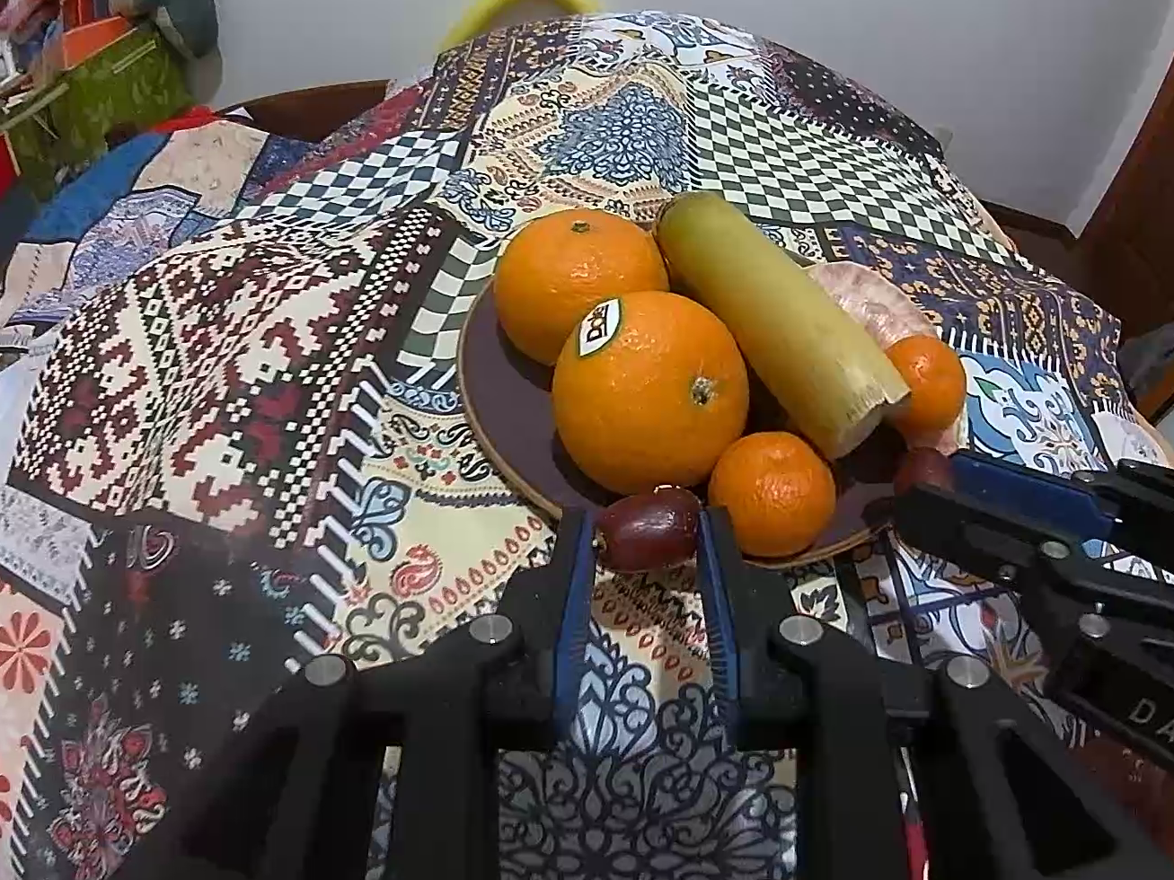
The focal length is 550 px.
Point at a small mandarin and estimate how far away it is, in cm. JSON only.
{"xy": [771, 494], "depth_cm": 14.5}
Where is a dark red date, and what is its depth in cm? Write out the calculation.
Pixel: (649, 516)
Endpoints: (642, 495), (660, 570)
Span in the image = √((660 - 642)² + (570 - 495)²) = 77 px
Actual span ≈ 1.8 cm
Depth = focal length × actual span / span in the image = 550 × 1.8 / 77 = 12.9 cm
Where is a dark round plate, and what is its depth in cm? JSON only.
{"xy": [506, 400], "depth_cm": 19.0}
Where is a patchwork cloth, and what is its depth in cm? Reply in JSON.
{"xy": [227, 391], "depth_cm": 16.1}
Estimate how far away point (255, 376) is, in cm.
16.8
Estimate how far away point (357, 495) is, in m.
0.157
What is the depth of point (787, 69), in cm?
51.1
